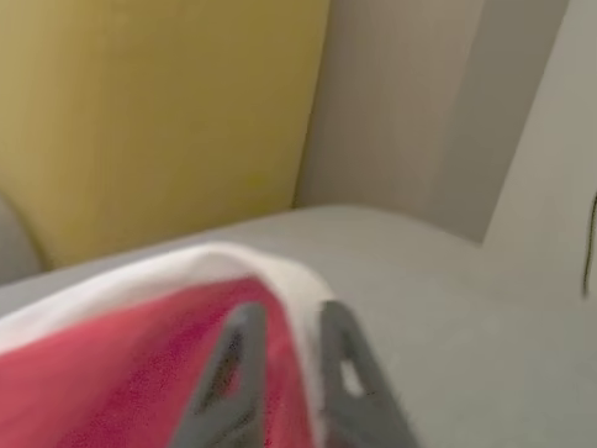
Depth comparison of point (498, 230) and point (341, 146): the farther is point (498, 230).
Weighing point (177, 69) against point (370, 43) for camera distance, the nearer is point (177, 69).
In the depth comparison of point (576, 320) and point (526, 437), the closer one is point (526, 437).
